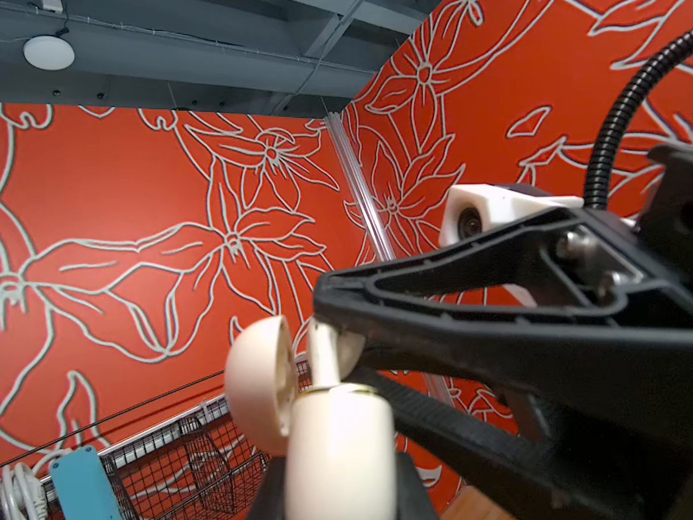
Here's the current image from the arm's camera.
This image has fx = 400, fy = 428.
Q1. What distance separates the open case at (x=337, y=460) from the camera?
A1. The depth is 0.071 metres.

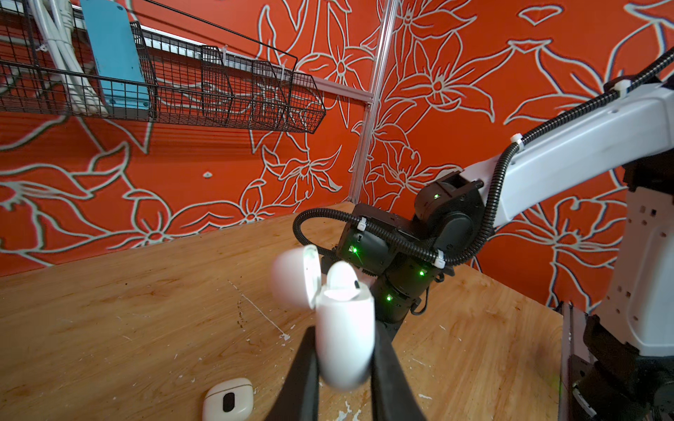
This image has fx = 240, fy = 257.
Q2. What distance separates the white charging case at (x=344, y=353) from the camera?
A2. The depth is 0.073 metres.

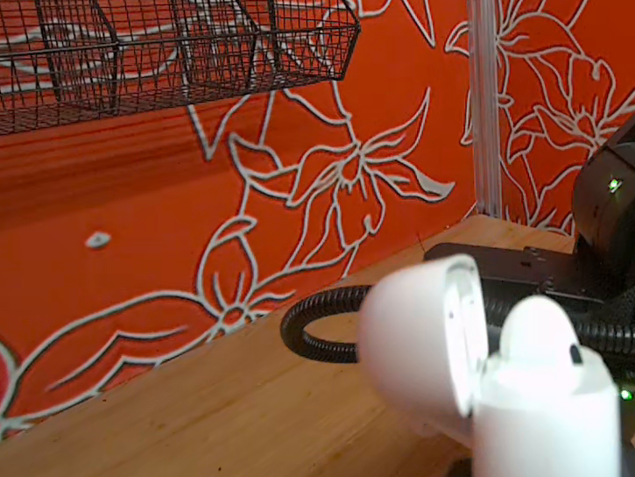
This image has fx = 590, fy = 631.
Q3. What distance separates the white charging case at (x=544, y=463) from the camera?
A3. The depth is 0.072 metres.

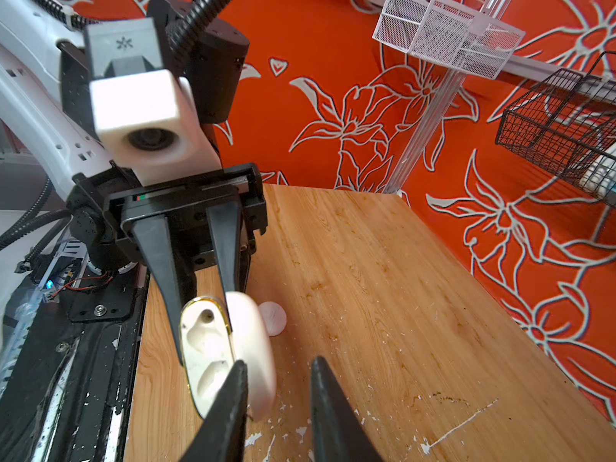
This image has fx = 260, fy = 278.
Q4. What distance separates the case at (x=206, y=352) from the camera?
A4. The depth is 0.111 metres.

